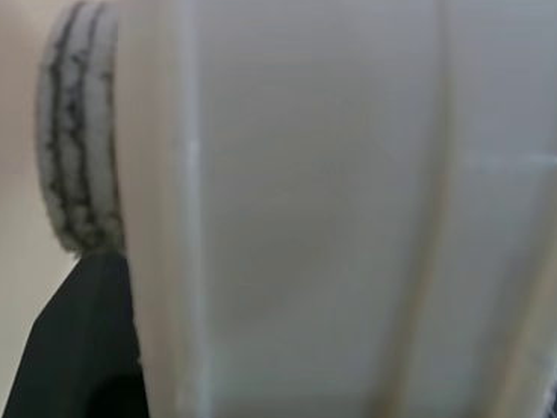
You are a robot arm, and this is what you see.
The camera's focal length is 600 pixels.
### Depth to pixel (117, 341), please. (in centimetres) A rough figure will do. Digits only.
6

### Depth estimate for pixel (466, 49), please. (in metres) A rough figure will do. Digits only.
0.05

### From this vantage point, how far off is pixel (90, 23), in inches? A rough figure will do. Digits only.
2

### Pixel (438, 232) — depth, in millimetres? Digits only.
57

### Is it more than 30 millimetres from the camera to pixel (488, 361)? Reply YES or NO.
YES

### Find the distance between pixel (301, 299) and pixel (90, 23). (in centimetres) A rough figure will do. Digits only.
3

